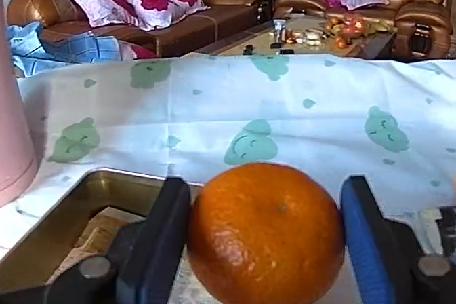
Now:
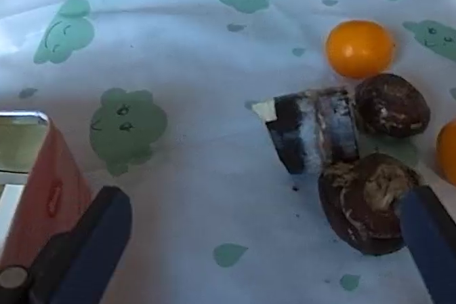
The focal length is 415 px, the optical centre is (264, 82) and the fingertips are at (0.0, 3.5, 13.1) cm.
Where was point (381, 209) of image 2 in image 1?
out of view
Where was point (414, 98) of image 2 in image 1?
out of view
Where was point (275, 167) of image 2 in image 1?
[435, 249]
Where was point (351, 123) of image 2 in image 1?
out of view
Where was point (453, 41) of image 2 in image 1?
out of view
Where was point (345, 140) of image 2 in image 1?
out of view
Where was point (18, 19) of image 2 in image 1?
[208, 126]
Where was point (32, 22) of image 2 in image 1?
[220, 131]
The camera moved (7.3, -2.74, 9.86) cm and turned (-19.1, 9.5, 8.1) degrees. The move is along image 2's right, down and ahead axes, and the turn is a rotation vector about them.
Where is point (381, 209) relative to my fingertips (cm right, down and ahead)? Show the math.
Same point in image 1: out of view, so can't triangulate
Depth by eye ≈ 14.7 cm
Right of the camera ≈ 4.4 cm
Down from the camera ≈ 4.8 cm
From the fingertips = (right, down, depth) - fingertips = (4.4, 4.8, 14.7) - (0.0, 3.5, 13.1) = (4.4, 1.3, 1.6) cm
Between the fingers? maybe
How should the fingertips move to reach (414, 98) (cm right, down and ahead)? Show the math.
Same point in image 1: out of view, so can't triangulate
Depth by eye ≈ 20.1 cm
Right of the camera ≈ 7.6 cm
Down from the camera ≈ 0.8 cm
From the fingertips = (right, down, depth) - fingertips = (7.6, 0.8, 20.1) - (0.0, 3.5, 13.1) = (7.6, -2.7, 7.0) cm
Between the fingers? no
